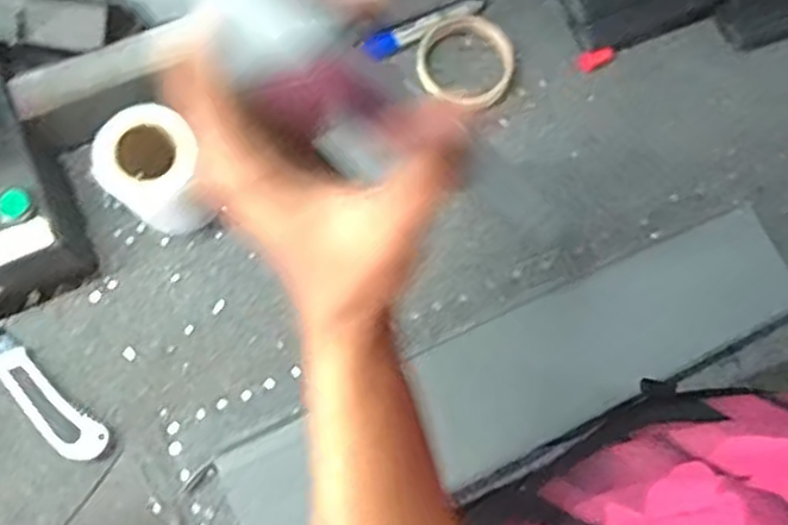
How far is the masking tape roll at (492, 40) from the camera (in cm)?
74.0
